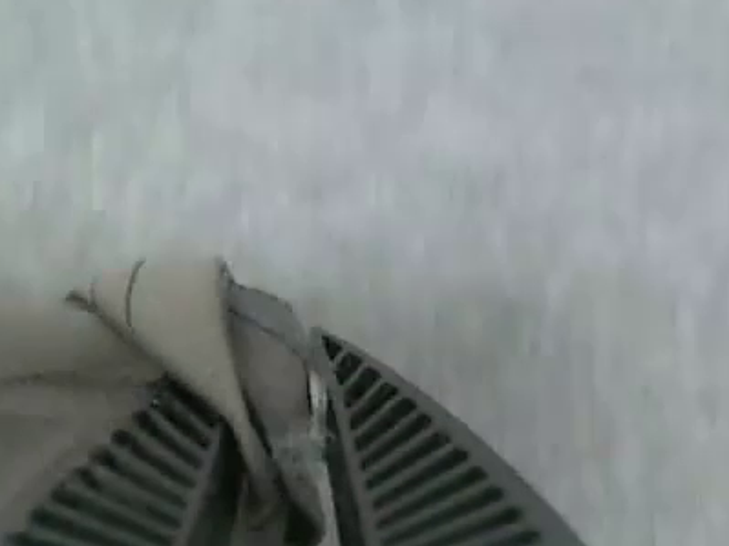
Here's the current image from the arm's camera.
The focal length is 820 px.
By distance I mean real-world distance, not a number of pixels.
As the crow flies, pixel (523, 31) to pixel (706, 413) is 19.5 centimetres.
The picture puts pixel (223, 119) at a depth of 34.8 centimetres.
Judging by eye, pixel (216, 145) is 34.0 centimetres from the camera.
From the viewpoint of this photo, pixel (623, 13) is 40.7 centimetres away.
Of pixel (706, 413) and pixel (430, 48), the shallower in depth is pixel (706, 413).
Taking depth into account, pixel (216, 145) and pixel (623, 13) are 21.7 centimetres apart.
